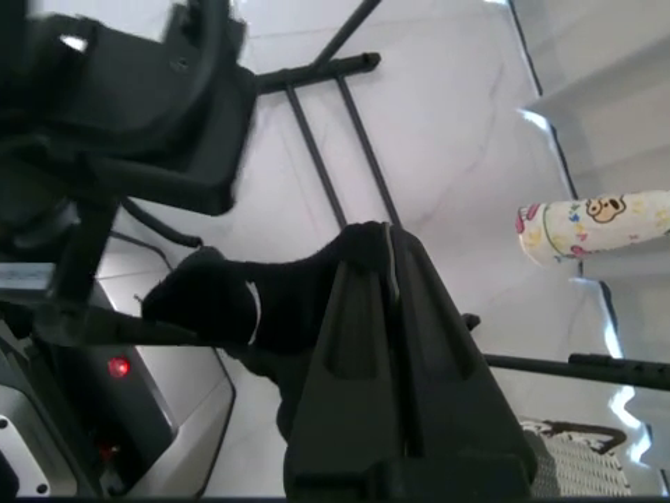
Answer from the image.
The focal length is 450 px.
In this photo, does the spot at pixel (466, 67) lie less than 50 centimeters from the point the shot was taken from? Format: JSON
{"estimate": false}
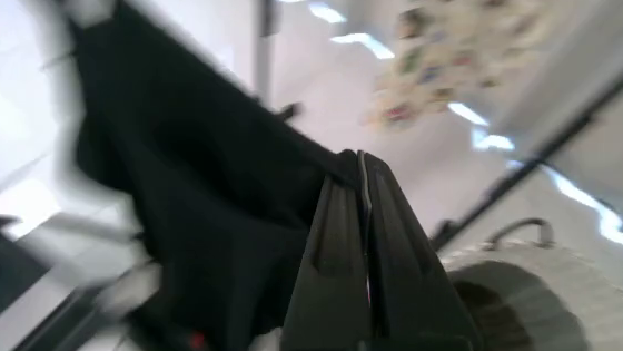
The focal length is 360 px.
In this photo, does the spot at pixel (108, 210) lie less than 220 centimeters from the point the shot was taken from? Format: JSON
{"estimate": true}
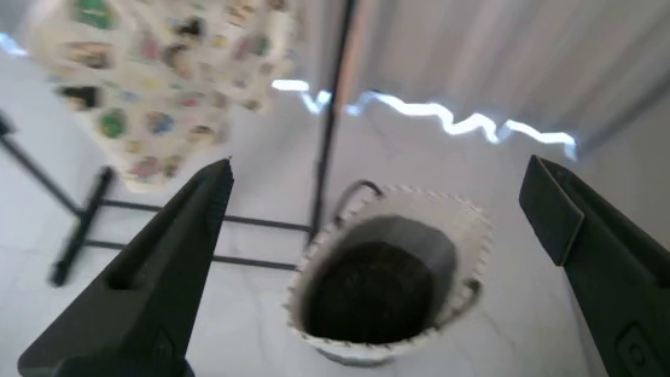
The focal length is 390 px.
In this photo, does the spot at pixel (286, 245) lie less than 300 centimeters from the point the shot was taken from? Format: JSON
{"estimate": true}
